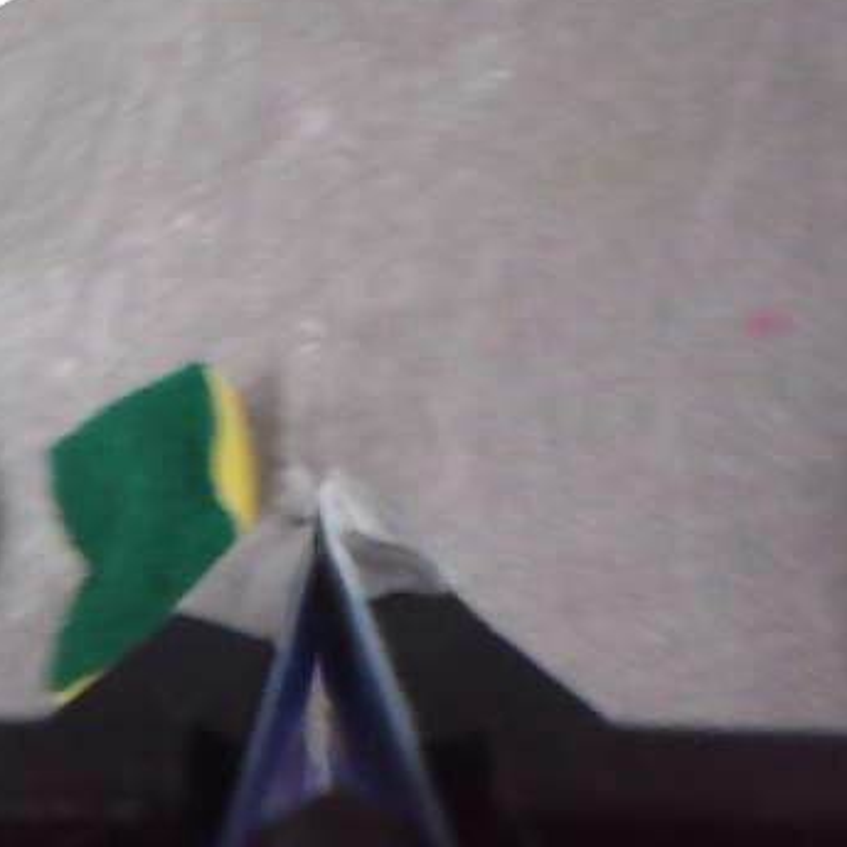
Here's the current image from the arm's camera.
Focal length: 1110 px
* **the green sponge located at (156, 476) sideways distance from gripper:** 0.05 m left
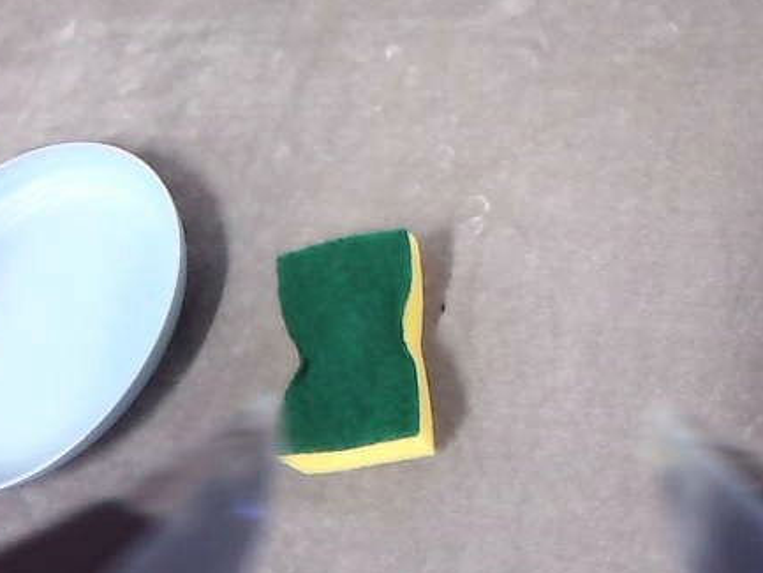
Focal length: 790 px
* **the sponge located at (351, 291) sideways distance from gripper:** 0.05 m left
